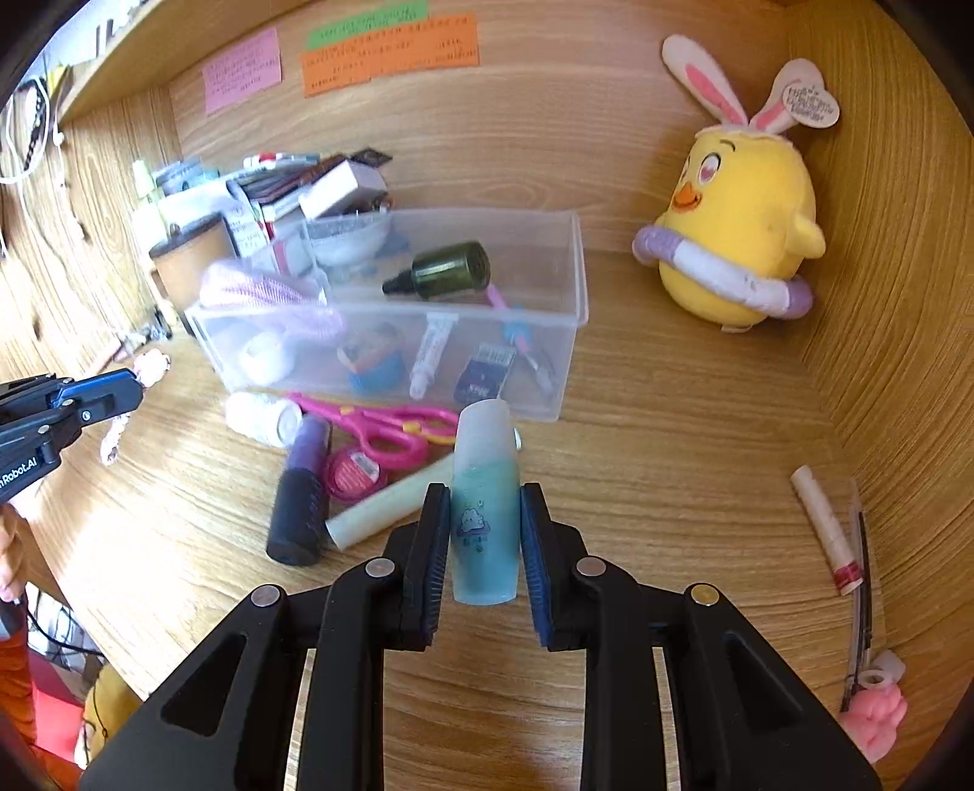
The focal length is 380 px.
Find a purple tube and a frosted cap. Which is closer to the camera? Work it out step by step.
Purple tube: pixel (301, 486), depth ≈ 16.6 cm
Frosted cap: pixel (486, 434), depth ≈ 13.2 cm
Compare the depths: 13.2 < 16.6
Answer: frosted cap
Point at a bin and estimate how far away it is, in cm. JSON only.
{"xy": [576, 267], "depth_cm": 19.8}
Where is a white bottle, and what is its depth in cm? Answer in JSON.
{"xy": [262, 417], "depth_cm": 19.7}
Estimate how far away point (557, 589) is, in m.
0.073
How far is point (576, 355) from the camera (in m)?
0.258
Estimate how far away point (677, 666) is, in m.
0.054
